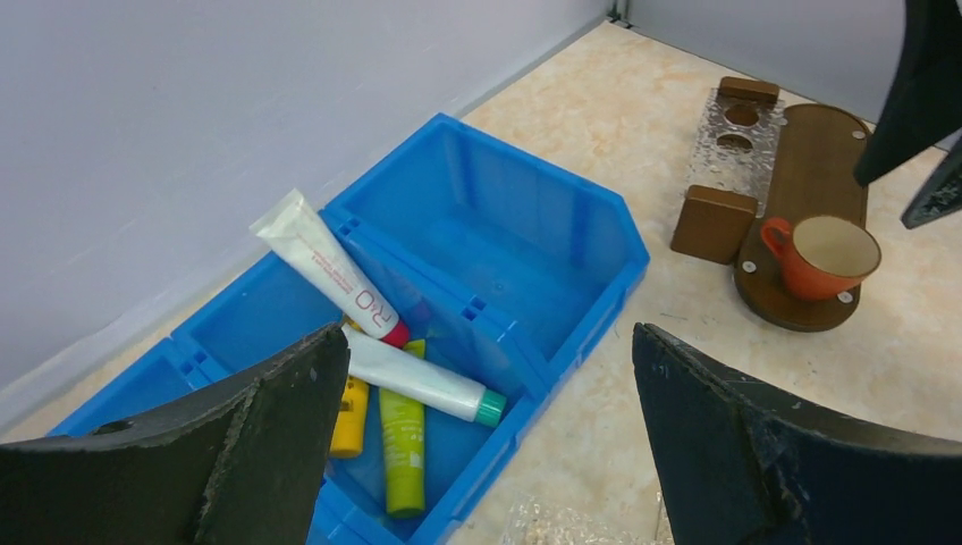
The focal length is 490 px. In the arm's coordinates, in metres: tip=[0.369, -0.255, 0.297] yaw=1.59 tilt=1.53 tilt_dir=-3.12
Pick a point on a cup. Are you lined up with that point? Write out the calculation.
Cup: at (826, 250)
Going straight down, the gripper lands at: (535, 524)
Error right in the image ≈ 0.243 m
Error up in the image ≈ 0.172 m
Image right, in the arm's axes = (cos(yaw), sin(yaw)) = (cos(1.59), sin(1.59)) = (-0.019, 1.000)
Image up, in the arm's axes = (-sin(yaw), cos(yaw)) = (-1.000, -0.019)
Move = error right * image right + error up * image up = 0.243 * (-0.019, 1.000) + 0.172 * (-1.000, -0.019) = (-0.177, 0.240) m
Goal = tip + move = (0.369, -0.255) + (-0.177, 0.240) = (0.192, -0.015) m
Distance to move = sqrt((-0.177)^2 + 0.240^2) = 0.298 m
Lined up (within 0.02 m)? 0.298 >= 0.02, so no
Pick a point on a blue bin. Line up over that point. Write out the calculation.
Blue bin: at (161, 377)
Going straight down, the gripper lands at: (535, 524)
Error right in the image ≈ -0.264 m
Error up in the image ≈ 0.083 m
Image right, in the arm's axes = (cos(yaw), sin(yaw)) = (cos(1.59), sin(1.59)) = (-0.019, 1.000)
Image up, in the arm's axes = (-sin(yaw), cos(yaw)) = (-1.000, -0.019)
Move = error right * image right + error up * image up = -0.264 * (-0.019, 1.000) + 0.083 * (-1.000, -0.019) = (-0.078, -0.266) m
Goal = tip + move = (0.369, -0.255) + (-0.078, -0.266) = (0.291, -0.521) m
Distance to move = sqrt((-0.078)^2 + (-0.266)^2) = 0.277 m
Lined up before moving (within 0.02 m)? 0.277 >= 0.02, so no
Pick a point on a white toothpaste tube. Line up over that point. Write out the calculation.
White toothpaste tube: at (292, 229)
Going straight down, the gripper lands at: (535, 524)
Error right in the image ≈ -0.175 m
Error up in the image ≈ 0.191 m
Image right, in the arm's axes = (cos(yaw), sin(yaw)) = (cos(1.59), sin(1.59)) = (-0.019, 1.000)
Image up, in the arm's axes = (-sin(yaw), cos(yaw)) = (-1.000, -0.019)
Move = error right * image right + error up * image up = -0.175 * (-0.019, 1.000) + 0.191 * (-1.000, -0.019) = (-0.188, -0.179) m
Goal = tip + move = (0.369, -0.255) + (-0.188, -0.179) = (0.181, -0.434) m
Distance to move = sqrt((-0.188)^2 + (-0.179)^2) = 0.260 m
Lined up before moving (within 0.02 m)? 0.260 >= 0.02, so no
